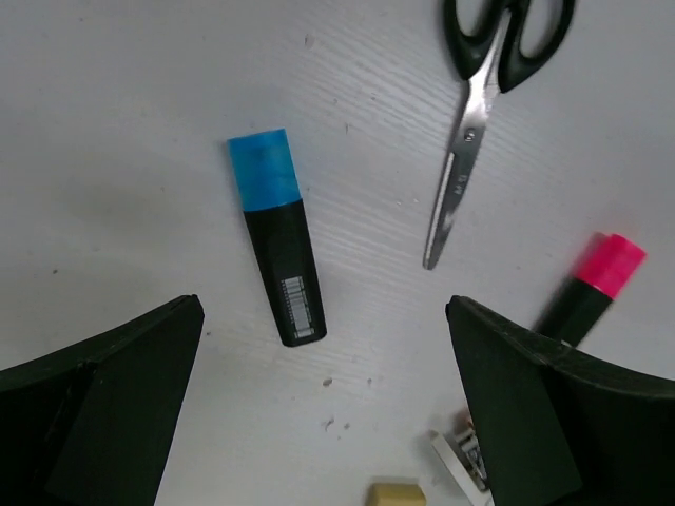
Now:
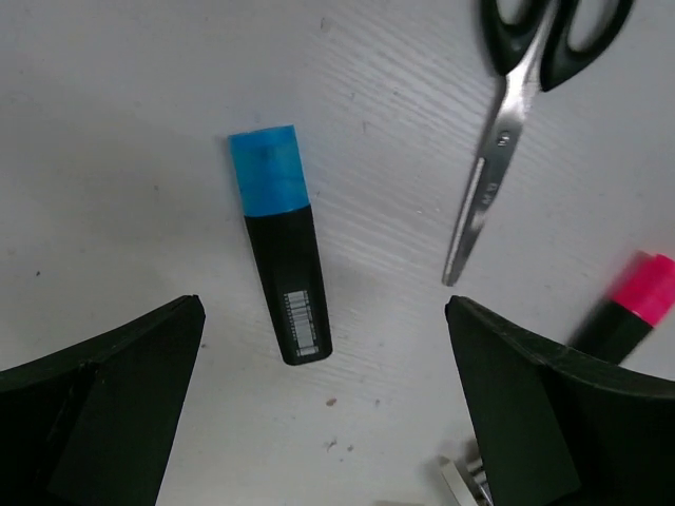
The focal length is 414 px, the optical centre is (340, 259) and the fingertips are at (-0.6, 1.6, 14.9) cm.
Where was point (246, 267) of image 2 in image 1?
[245, 258]
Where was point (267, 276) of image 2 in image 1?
[265, 264]
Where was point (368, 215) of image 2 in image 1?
[354, 207]
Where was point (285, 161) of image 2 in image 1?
[278, 160]
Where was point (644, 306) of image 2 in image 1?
[604, 281]
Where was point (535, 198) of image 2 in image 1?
[501, 187]
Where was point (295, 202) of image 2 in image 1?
[289, 197]
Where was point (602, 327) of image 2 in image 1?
[568, 302]
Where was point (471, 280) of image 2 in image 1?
[450, 264]
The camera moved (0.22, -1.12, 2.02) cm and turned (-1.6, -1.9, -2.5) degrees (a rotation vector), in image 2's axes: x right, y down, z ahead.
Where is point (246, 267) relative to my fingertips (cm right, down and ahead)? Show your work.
Same point in image 1: (245, 258)
Lens distortion: small
Without the rotation = (245, 258) rotated by (1.6, 1.9, 2.5) degrees = (260, 243)
Shift in y = 243 − 267 = -24 px
Pixels from centre = 243 − 259 = -16 px
Depth = (focal length × move down − pixels from centre × move ahead) / shift = (414 × (-1.12) − (-16) × 2.02) / (-24) = (-463.68 − (-32.32)) / (-24) = -431.36 / (-24) = 18.0 cm
Right of the camera = (x − centre x) × depth / focal length = (246 − 340) × 18.0 / 414 = -4.1 cm
Down from the camera = (y − centre y) × depth / focal length = (267 − 259) × 18.0 / 414 = 0.3 cm
Offset = (right, down, depth) − fingertips = (-4.1, 0.3, 18.0) − (-0.6, 1.6, 14.9) = (-3.5, -1.3, 3.1) cm
Between the fingers? no
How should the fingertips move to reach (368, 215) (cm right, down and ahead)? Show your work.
Same point in image 1: (354, 207)
Lens distortion: small
Without the rotation = (354, 207) rotated by (1.6, 1.9, 2.5) degrees = (370, 196)
Shift in y = 196 − 215 = -19 px
Pixels from centre = 196 − 259 = -63 px
Depth = (focal length × move down − pixels from centre × move ahead) / shift = (414 × (-1.12) − (-63) × 2.02) / (-19) = (-463.68 − (-127.26)) / (-19) = -336.42 / (-19) = 17.7 cm
Right of the camera = (x − centre x) × depth / focal length = (368 − 340) × 17.7 / 414 = 1.2 cm
Down from the camera = (y − centre y) × depth / focal length = (215 − 259) × 17.7 / 414 = -1.9 cm
Offset = (right, down, depth) − fingertips = (1.2, -1.9, 17.7) − (-0.6, 1.6, 14.9) = (1.8, -3.5, 2.8) cm
Between the fingers? no
